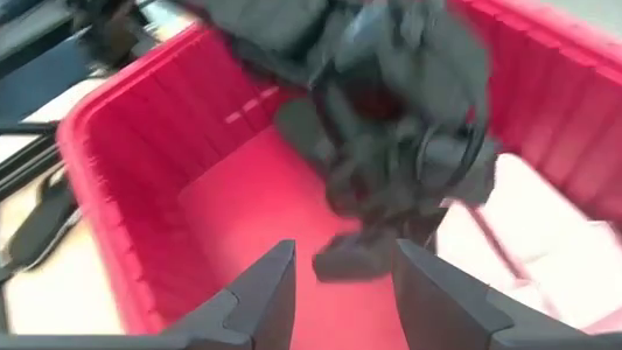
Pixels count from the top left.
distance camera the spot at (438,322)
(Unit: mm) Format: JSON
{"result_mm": 76}
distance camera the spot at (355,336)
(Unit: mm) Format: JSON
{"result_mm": 419}
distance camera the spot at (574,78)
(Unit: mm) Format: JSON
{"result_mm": 319}
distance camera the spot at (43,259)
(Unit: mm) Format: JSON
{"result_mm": 602}
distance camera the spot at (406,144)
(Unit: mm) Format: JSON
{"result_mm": 257}
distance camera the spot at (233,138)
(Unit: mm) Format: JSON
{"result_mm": 592}
